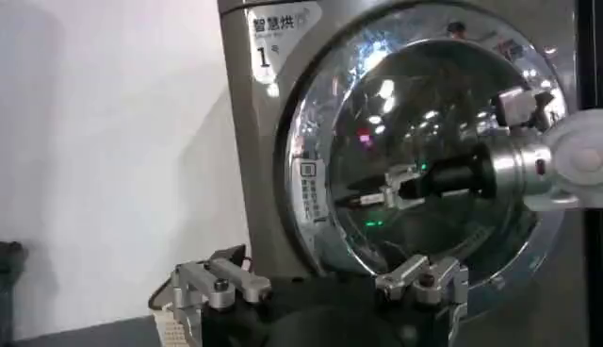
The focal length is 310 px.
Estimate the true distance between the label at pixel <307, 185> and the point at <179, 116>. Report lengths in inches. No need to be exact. About 37 inches
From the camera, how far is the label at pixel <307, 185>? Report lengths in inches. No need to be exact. About 21 inches
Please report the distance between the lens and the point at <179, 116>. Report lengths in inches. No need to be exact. About 50 inches
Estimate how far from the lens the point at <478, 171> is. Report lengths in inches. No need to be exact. About 16 inches
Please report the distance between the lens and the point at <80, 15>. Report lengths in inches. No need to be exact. About 49 inches
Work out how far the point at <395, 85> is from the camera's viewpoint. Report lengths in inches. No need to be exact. About 22 inches
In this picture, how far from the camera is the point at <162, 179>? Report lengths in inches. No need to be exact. About 50 inches
